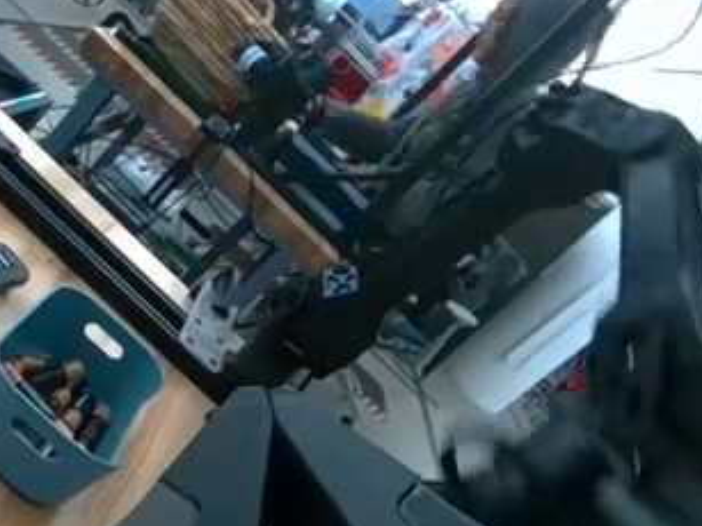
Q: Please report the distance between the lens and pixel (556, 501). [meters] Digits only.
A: 0.38
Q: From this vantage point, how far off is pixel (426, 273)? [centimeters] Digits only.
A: 66
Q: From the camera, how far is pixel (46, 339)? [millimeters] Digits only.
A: 508
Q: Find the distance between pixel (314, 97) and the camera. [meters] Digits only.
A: 1.81
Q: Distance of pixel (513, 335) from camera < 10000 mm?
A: Yes.
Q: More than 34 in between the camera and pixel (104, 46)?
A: Yes.
